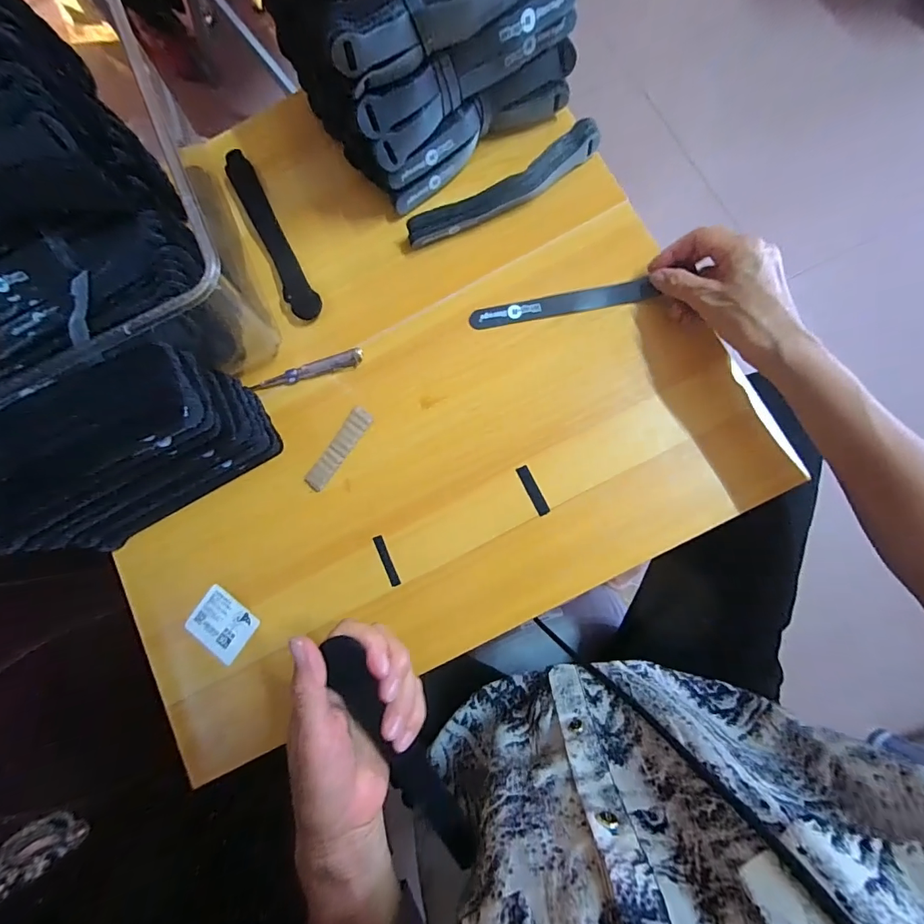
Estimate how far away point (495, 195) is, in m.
0.402
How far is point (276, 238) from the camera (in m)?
0.443
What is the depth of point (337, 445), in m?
0.408
